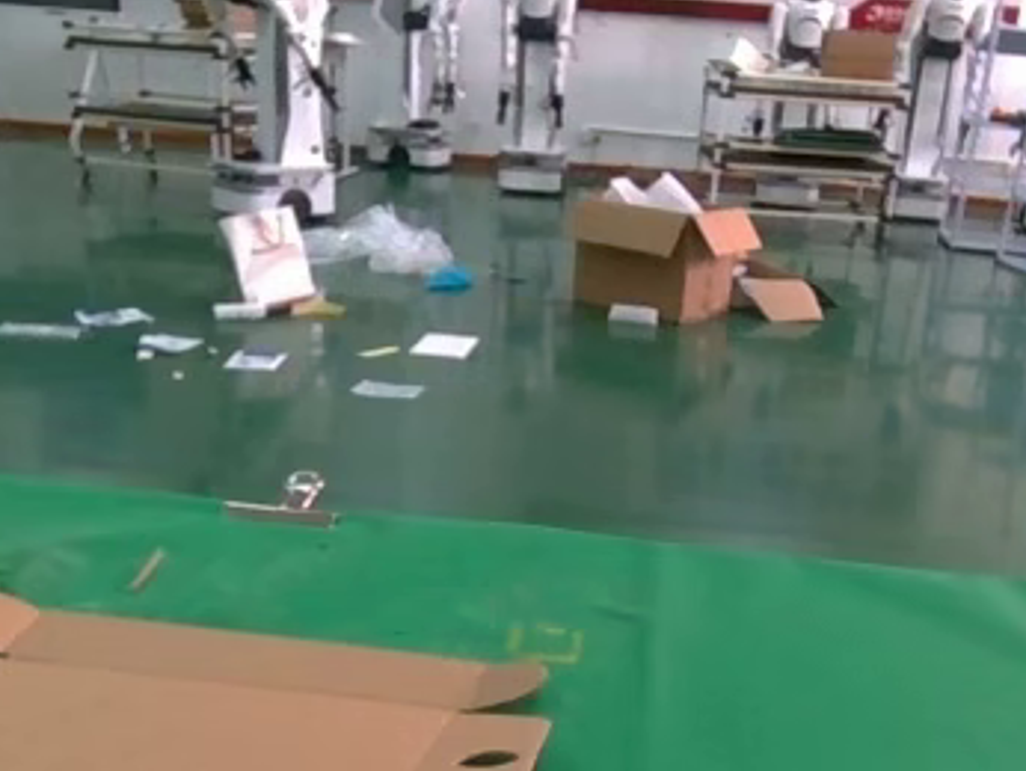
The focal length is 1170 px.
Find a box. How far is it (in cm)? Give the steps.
Position in the image: (659, 259)
Edges: (576, 255), (732, 269)
Apparent size = sqrt((732 - 576)^2 + (269 - 255)^2) = 157 px
Actual size ≈ 56.9 cm
Distance = focal length * actual size / apparent size = 1170 * 56.9 / 157 = 424.0 cm
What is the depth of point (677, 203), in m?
4.136
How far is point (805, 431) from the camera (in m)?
3.256
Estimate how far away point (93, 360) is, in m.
3.371
